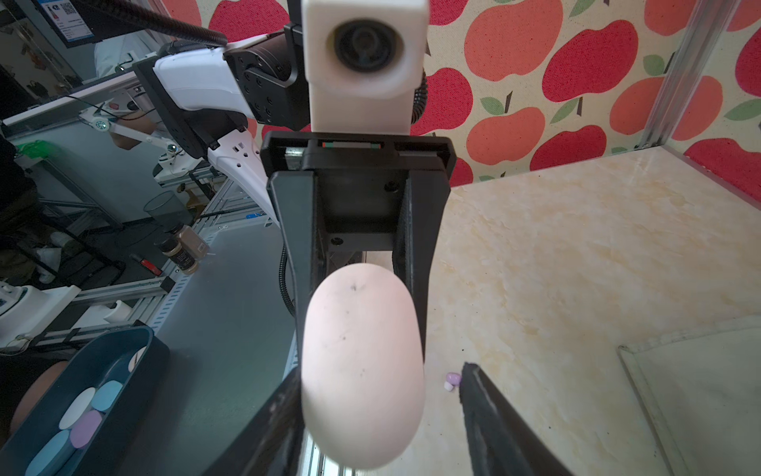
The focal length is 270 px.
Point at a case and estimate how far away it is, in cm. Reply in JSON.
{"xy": [362, 371], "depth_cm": 7.6}
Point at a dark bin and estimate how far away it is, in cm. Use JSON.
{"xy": [136, 342], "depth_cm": 53.1}
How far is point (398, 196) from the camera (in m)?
0.130
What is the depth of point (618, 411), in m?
0.322
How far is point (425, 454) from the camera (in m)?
0.336
